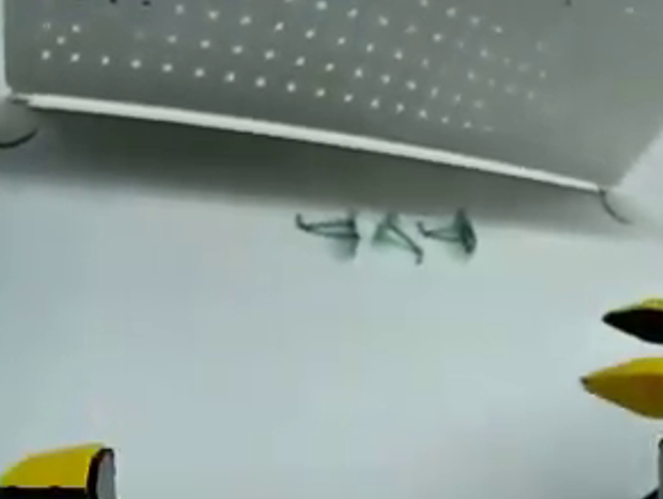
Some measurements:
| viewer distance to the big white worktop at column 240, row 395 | 26 cm |
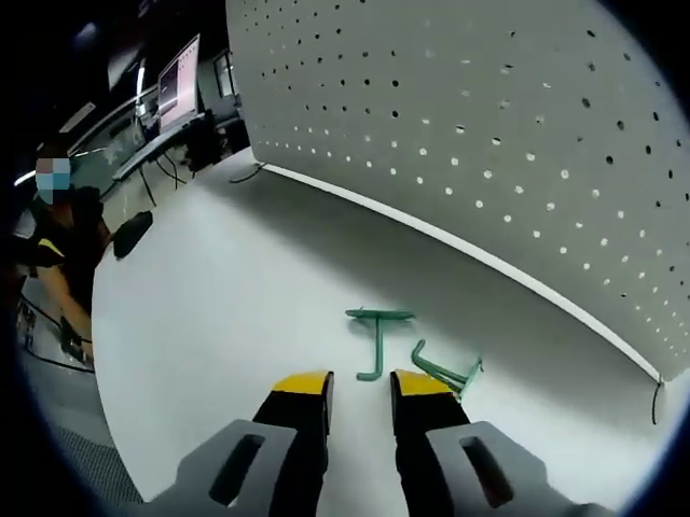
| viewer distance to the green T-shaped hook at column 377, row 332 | 14 cm |
